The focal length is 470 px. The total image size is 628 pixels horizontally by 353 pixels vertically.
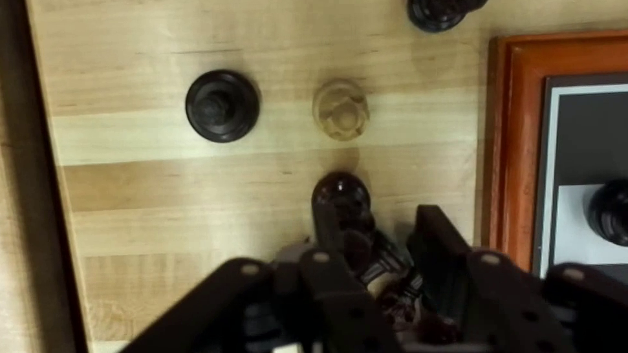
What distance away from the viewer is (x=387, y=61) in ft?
0.771

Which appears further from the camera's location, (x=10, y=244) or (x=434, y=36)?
(x=10, y=244)

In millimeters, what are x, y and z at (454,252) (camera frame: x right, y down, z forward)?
(39, 21, 135)

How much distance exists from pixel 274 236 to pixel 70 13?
0.498 feet

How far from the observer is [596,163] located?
8.79 inches

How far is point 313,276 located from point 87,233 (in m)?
0.185

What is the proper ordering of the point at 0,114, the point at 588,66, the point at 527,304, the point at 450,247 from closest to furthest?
1. the point at 527,304
2. the point at 450,247
3. the point at 588,66
4. the point at 0,114

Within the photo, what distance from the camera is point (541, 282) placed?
0.414ft

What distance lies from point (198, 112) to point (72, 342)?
17.9cm

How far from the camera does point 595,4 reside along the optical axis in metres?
0.229

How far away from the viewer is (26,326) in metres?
0.265

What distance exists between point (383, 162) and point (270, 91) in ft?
0.222

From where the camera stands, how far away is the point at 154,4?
0.230 metres

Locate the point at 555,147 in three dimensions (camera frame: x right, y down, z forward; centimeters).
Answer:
(11.0, -1.3, 22.2)

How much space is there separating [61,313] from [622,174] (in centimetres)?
31.4

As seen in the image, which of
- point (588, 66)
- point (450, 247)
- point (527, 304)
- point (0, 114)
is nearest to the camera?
point (527, 304)

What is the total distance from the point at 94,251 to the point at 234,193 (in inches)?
3.39

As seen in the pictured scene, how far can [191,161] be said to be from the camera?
24.6cm

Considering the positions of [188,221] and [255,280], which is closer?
[255,280]

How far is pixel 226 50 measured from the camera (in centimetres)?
23.4

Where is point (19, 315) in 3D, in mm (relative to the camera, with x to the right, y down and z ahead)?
(-169, 80, 264)

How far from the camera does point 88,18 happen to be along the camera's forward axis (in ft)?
0.758

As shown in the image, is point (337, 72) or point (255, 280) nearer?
point (255, 280)
